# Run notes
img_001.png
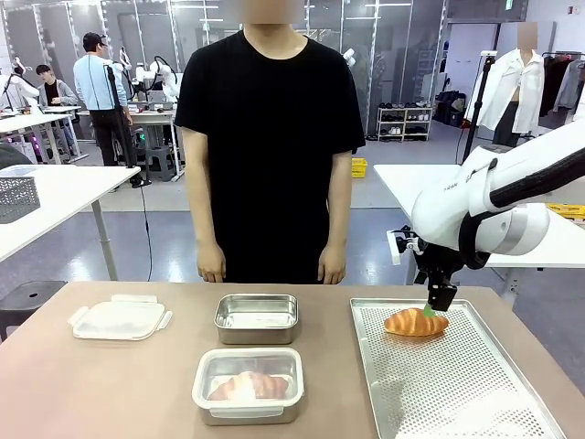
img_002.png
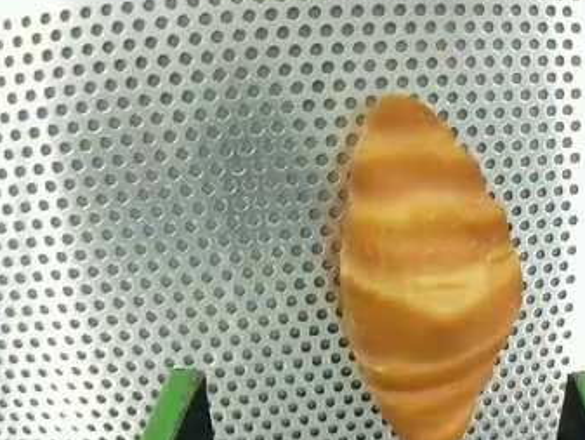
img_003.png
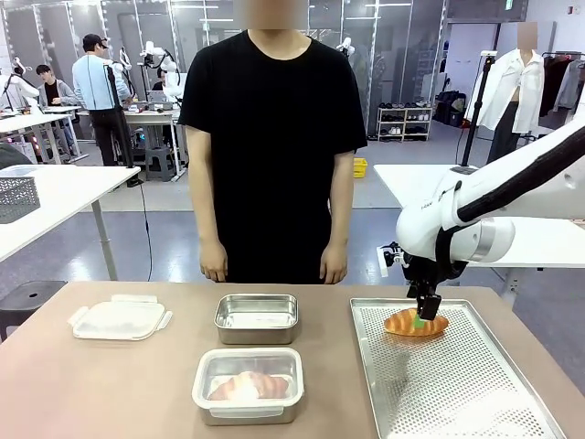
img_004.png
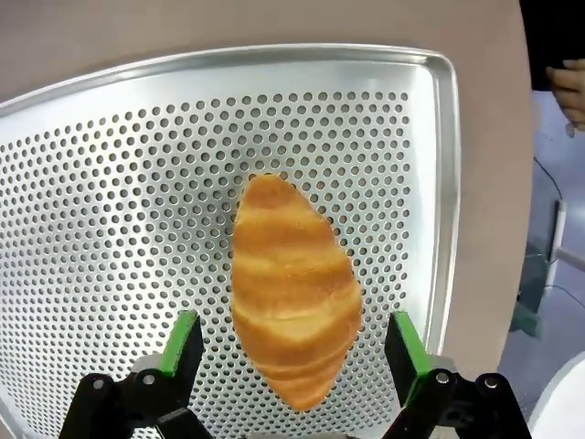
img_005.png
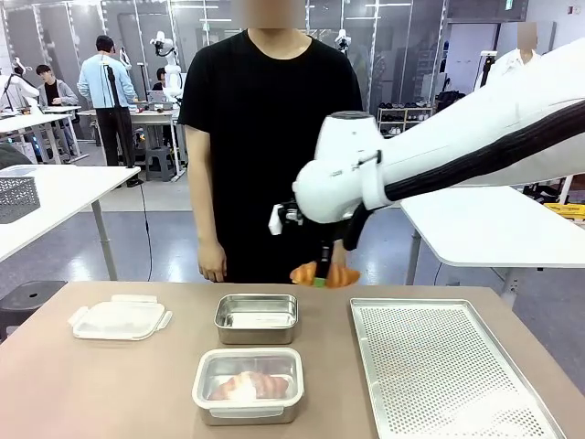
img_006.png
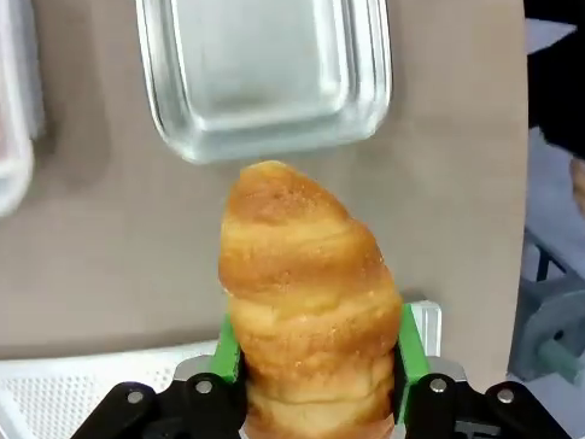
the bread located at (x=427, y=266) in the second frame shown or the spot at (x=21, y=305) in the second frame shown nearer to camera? The bread located at (x=427, y=266) in the second frame shown
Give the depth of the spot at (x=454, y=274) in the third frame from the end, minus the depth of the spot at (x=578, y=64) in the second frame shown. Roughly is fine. -41 millimeters
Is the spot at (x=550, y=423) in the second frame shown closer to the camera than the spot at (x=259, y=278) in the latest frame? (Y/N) N
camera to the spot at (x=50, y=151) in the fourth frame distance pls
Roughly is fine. 154 millimeters
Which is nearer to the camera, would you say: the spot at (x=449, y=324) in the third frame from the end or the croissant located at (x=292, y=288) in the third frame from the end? The croissant located at (x=292, y=288) in the third frame from the end
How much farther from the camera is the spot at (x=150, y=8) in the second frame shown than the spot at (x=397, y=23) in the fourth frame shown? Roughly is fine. 59 millimeters
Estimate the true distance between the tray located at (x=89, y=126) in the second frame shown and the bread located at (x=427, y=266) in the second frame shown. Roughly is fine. 135 millimeters
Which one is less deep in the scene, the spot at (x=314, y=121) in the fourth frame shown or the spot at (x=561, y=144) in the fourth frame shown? The spot at (x=314, y=121) in the fourth frame shown
